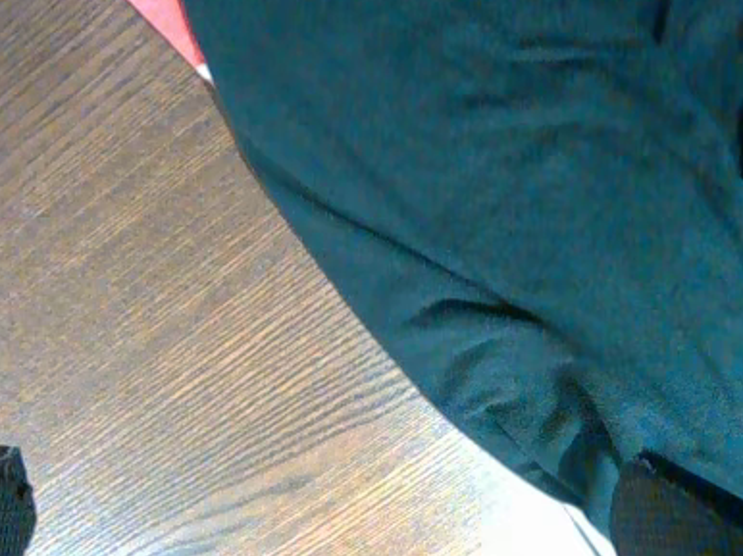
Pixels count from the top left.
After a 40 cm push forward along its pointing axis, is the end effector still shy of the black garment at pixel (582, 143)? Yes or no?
No.
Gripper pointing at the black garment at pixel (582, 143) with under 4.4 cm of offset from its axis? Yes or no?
No.
